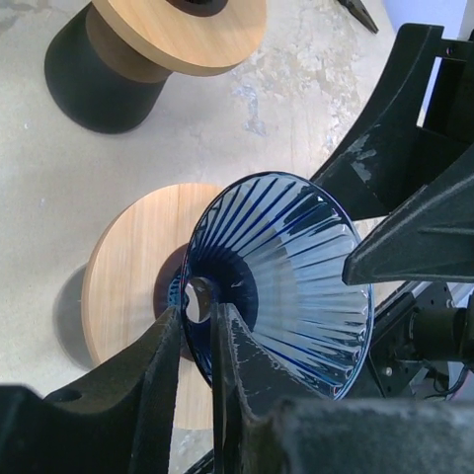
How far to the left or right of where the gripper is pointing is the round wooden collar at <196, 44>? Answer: Left: 0.7 centimetres.
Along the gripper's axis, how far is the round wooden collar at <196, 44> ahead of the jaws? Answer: 15.3 centimetres.
